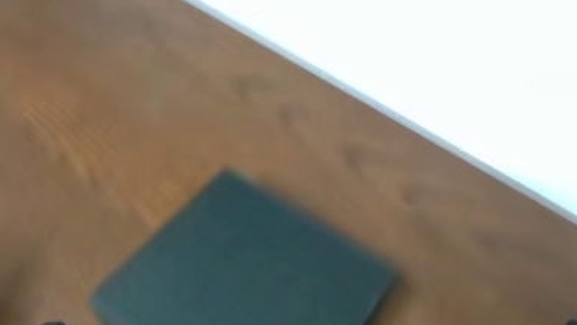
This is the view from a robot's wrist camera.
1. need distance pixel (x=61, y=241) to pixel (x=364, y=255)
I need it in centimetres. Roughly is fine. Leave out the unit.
33
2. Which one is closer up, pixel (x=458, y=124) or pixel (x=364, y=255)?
pixel (x=364, y=255)
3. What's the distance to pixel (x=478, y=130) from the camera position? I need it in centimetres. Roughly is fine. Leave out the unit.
66
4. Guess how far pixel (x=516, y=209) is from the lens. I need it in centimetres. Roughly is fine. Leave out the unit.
61
